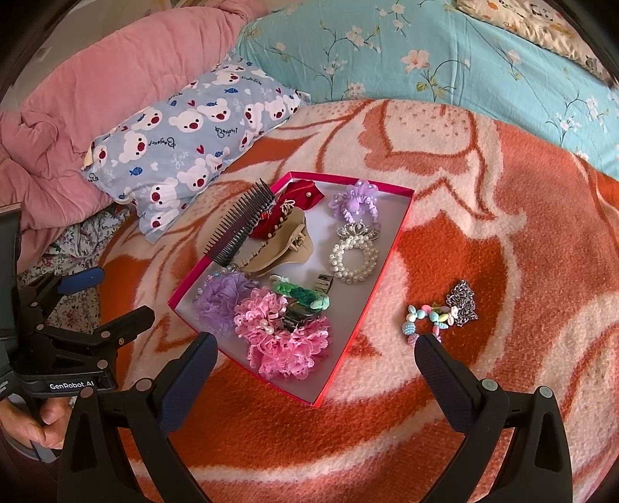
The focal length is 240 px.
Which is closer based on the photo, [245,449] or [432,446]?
[432,446]

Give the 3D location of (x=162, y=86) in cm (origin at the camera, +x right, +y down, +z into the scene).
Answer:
(-37.5, -44.2, 37.3)

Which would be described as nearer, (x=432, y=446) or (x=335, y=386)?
(x=432, y=446)

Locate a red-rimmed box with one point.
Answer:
[381,271]

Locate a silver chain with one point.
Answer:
[462,304]

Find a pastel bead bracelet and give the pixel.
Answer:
(426,319)

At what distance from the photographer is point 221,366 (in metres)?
0.216

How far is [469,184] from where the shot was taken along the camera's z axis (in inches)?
12.37

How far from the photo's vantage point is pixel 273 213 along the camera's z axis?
32.3 centimetres

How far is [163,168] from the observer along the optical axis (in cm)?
37.5

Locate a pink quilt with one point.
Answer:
(77,116)

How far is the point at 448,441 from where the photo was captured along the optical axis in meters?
0.124

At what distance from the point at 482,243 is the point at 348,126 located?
371 mm

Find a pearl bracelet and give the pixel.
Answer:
[354,259]

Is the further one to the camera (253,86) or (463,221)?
(253,86)

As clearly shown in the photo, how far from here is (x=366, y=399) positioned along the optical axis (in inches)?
6.98

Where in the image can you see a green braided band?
(302, 294)

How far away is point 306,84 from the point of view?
20.33 inches

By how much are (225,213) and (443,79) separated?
52.6cm

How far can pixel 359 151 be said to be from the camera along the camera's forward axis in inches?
16.10

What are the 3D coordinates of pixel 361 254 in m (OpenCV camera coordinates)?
(0.054, -0.012, 0.268)

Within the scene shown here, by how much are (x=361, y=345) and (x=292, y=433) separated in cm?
10.2

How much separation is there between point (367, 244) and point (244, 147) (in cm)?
43.1
